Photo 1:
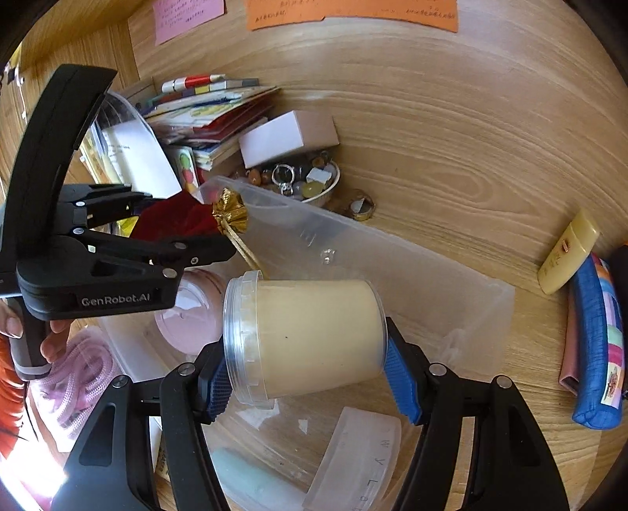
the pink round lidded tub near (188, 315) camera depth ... 14.5 cm
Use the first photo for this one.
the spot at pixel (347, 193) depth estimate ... 27.5 cm
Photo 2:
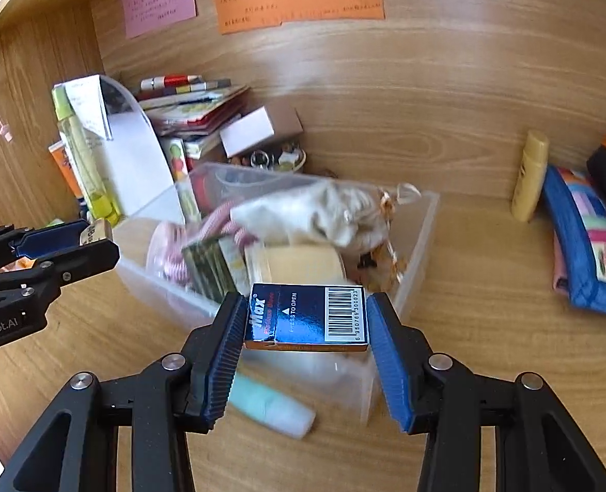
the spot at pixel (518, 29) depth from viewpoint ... 21.5 cm
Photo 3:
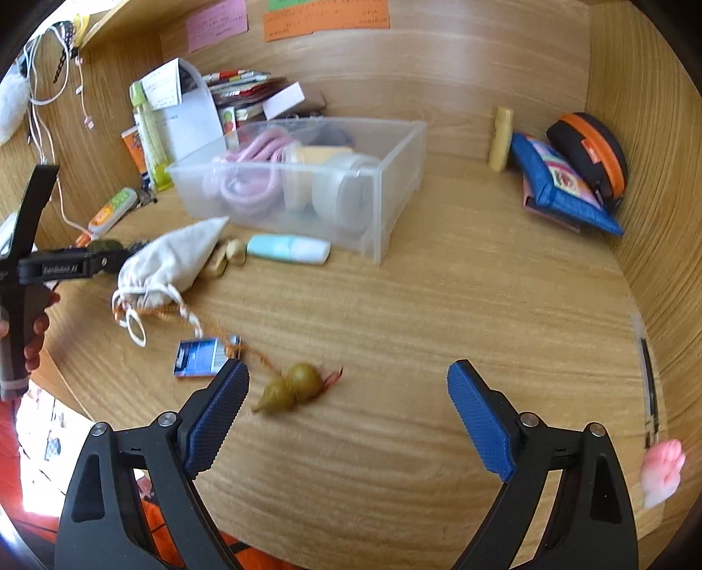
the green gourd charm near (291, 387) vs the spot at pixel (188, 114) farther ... The spot at pixel (188, 114)
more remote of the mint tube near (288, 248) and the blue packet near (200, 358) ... The mint tube
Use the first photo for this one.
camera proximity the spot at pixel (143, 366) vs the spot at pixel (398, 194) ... The spot at pixel (143, 366)
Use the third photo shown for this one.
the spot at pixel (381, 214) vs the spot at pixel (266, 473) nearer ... The spot at pixel (266, 473)
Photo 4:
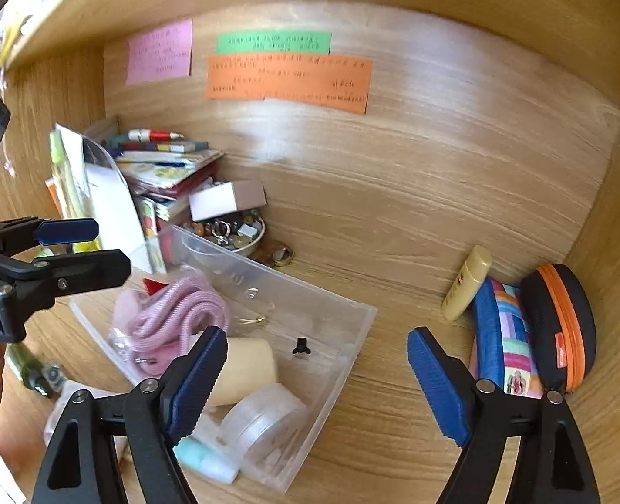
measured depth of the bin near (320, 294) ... 23.8 cm
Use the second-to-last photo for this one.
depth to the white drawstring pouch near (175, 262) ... 17.4 cm
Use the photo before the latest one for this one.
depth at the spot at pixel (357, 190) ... 17.0 cm
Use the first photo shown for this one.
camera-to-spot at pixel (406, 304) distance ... 17.4 cm
